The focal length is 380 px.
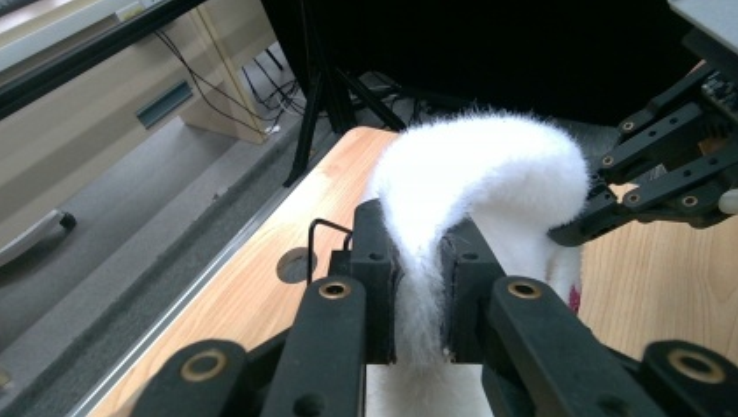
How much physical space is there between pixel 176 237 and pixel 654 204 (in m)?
1.453

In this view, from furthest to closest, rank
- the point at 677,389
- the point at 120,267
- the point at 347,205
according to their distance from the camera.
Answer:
the point at 120,267 → the point at 347,205 → the point at 677,389

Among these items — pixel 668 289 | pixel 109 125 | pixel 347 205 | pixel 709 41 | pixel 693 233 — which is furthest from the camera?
pixel 109 125

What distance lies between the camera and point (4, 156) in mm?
977

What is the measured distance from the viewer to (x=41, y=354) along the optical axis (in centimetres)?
115.0

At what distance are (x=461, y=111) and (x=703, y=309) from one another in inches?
48.03

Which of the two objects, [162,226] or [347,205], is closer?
[347,205]

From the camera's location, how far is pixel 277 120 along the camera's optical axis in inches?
68.00

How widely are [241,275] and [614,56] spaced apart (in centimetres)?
111.9

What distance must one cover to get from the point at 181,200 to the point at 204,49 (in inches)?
22.68

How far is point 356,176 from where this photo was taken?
51.8 centimetres

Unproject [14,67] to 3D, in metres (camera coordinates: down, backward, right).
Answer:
(-0.343, -0.918, -0.859)

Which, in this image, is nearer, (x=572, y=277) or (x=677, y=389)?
(x=677, y=389)

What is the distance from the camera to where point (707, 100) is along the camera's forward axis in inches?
7.28

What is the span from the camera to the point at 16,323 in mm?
1250

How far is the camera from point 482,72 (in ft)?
4.218

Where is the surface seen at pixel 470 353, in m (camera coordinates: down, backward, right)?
(0.032, -0.083, 0.022)

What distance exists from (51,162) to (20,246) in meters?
0.568

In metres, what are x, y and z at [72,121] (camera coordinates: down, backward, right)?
(-0.247, -1.074, -0.844)

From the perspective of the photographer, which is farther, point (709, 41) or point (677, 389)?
point (709, 41)

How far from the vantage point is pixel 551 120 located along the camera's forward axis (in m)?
1.269

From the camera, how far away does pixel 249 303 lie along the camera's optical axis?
41.4cm

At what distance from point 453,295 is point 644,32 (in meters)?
1.195
